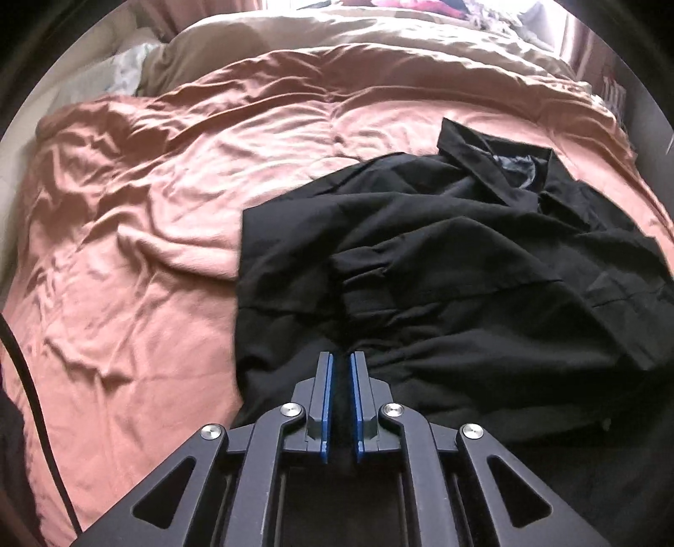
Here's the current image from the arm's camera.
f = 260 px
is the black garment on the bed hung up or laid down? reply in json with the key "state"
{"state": "laid down"}
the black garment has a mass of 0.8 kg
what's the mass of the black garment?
0.8 kg
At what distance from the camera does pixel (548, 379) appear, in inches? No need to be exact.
4 in
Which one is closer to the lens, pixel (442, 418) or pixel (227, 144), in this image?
pixel (442, 418)
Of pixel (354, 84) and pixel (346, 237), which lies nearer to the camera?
pixel (346, 237)
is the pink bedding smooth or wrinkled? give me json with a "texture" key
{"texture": "wrinkled"}
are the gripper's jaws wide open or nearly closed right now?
nearly closed
